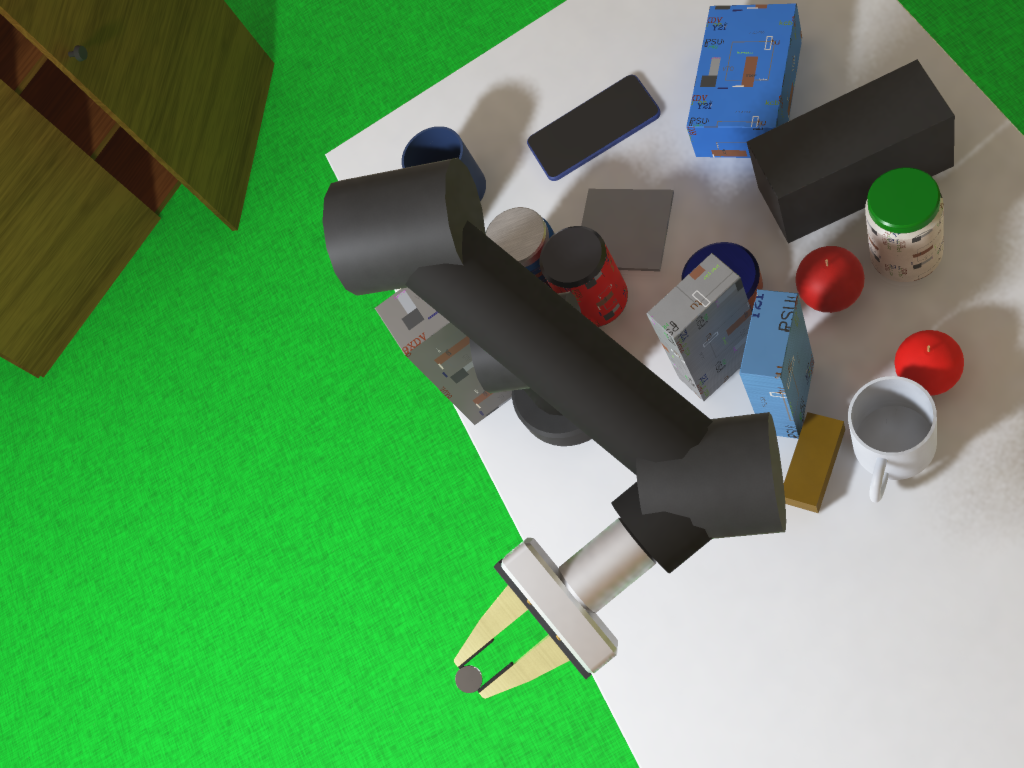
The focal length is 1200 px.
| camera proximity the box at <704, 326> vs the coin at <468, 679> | the coin |
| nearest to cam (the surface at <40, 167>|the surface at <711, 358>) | the surface at <711, 358> |
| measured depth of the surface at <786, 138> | 4 ft |
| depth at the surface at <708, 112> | 4 ft |
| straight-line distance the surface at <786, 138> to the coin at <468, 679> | 2 ft |
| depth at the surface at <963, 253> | 4 ft |
